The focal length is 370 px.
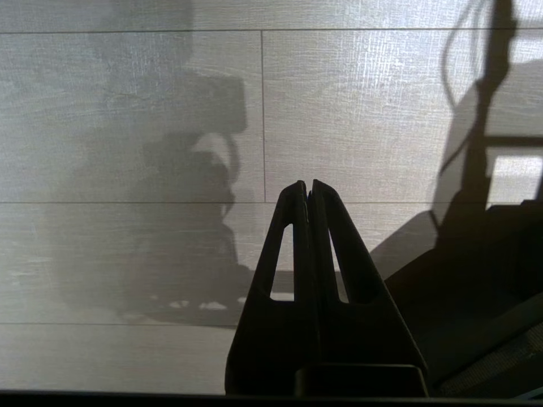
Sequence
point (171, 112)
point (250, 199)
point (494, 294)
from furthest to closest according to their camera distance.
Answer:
point (494, 294) > point (250, 199) > point (171, 112)

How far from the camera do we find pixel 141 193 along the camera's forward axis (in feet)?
1.51

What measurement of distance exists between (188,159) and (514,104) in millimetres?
372

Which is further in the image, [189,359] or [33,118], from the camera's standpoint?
[189,359]

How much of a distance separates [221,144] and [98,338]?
0.37 m

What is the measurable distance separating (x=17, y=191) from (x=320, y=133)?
38.6 centimetres

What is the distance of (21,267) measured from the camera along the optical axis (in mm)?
515

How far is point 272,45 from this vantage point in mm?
387

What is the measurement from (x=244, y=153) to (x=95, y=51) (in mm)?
192

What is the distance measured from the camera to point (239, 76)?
1.314 feet

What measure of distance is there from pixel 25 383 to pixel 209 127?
54.4 centimetres

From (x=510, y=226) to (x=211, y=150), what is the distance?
38.4cm

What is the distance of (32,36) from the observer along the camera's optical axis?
0.39 meters

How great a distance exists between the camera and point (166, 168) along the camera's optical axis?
0.45 m

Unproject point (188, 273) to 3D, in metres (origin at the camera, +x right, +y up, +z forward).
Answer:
(-0.113, -0.095, 0.504)

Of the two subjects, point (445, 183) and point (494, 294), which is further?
point (494, 294)

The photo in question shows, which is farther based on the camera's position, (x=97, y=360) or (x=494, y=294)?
(x=97, y=360)

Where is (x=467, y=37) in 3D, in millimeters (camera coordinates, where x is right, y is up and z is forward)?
(202, 171, 376)

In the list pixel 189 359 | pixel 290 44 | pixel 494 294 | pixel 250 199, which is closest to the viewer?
pixel 290 44

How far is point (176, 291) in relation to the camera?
51.7cm

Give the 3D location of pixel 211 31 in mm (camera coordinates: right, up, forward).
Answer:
(-62, 179, 383)

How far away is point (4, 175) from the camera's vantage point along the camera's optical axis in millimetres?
459

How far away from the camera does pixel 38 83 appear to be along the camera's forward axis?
0.41 m
